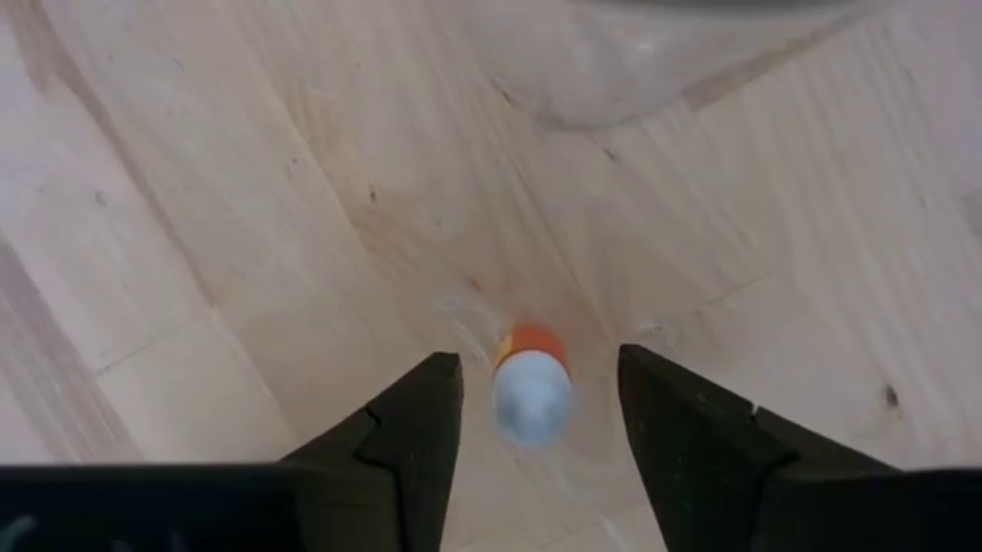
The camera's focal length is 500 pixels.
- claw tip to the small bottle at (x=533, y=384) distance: 5mm.
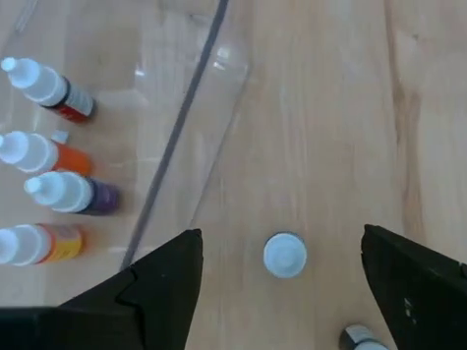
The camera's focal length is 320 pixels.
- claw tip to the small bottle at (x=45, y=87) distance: 124mm.
